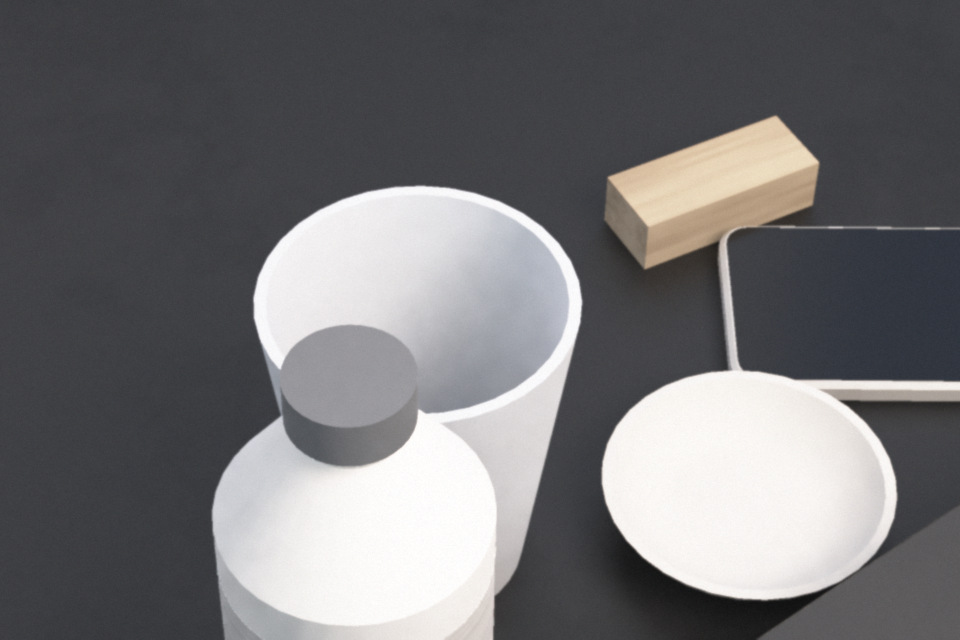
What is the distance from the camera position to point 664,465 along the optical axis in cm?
68.7

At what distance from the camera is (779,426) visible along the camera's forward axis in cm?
69.4

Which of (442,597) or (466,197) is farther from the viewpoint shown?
(466,197)

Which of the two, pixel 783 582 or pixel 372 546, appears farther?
pixel 783 582

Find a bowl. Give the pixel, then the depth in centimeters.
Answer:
(749, 485), 68.4 centimeters

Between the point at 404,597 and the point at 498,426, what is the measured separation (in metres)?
0.073

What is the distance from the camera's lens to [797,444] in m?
0.692

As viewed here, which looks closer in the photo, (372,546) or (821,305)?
(372,546)

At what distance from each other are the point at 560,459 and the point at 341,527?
0.186m

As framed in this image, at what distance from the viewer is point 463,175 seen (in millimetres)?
778

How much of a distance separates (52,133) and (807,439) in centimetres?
27.6

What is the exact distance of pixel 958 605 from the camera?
23.83 inches

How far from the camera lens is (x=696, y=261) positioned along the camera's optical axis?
752 millimetres

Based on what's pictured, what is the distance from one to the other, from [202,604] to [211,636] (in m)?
0.011

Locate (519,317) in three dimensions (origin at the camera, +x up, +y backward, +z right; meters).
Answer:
(0.001, -0.639, 0.011)

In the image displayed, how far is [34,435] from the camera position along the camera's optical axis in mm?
699

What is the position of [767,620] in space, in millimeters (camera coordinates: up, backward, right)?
(-84, -656, 80)

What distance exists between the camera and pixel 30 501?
26.85 inches
